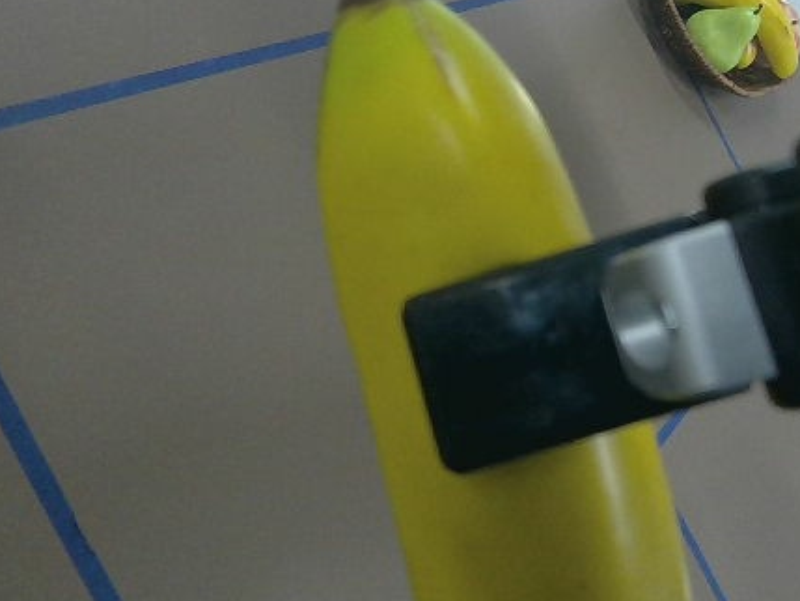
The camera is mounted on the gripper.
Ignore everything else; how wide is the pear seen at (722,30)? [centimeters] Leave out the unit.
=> 6.5
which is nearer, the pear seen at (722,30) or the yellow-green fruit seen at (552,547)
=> yellow-green fruit
